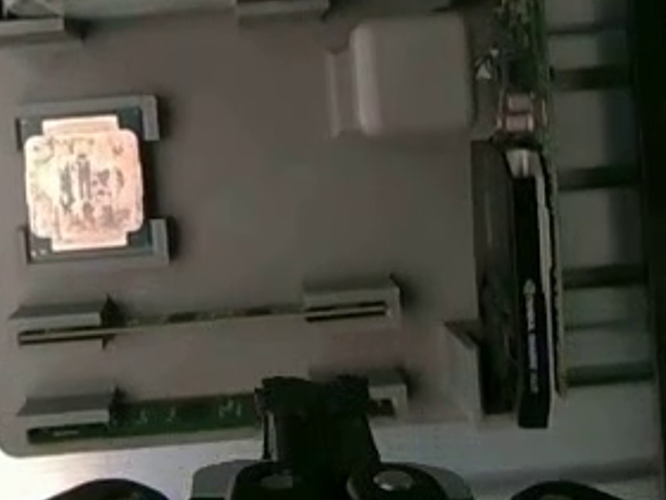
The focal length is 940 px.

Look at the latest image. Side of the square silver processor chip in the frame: left.
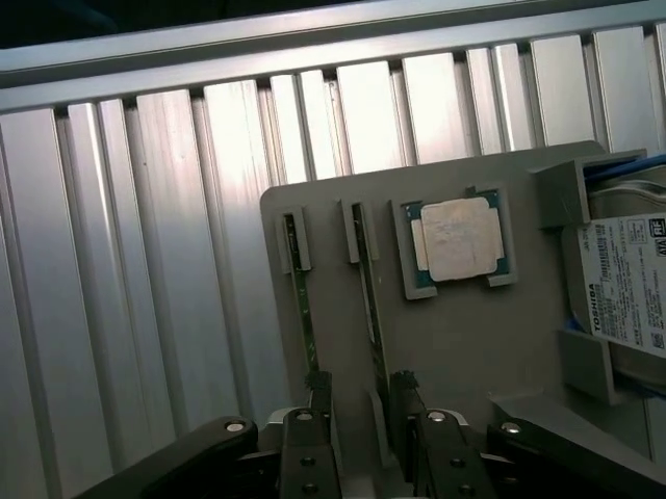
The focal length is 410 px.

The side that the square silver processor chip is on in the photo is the right.
